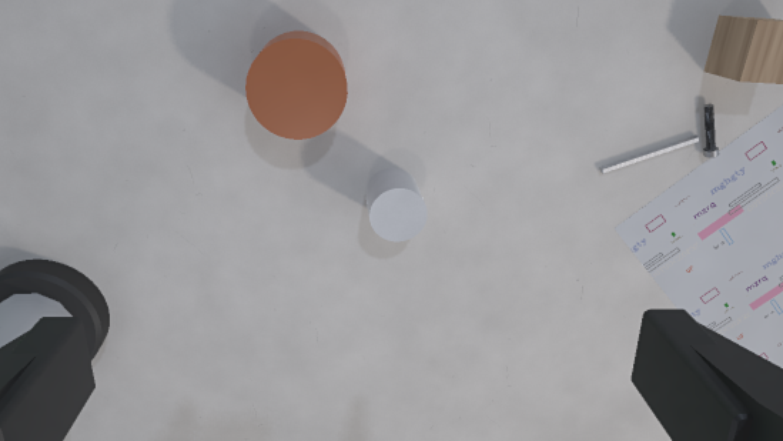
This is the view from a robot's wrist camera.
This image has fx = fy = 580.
1. pointing at the cylinder at pixel 297,86: required horizontal and vertical move
Use mm.
Left: 33 mm / up: 3 mm
2. How should I move, left or right, to get my gripper in line with the bolt?
Right
3. How much should the hand move in the plane normal to the approach direction to point right at the block? Use mm.
Right: 239 mm / up: 21 mm
4. What is the depth gap between the gripper fingertips and the block, along the approach direction only? Use mm.
Around 259 mm
5. Say the depth of the driver bit. Use mm.
Around 398 mm
6. where's pixel 72,6 from the tool tip, lateral vertical and depth
Use mm.
Left: 171 mm / up: 45 mm / forward: 278 mm
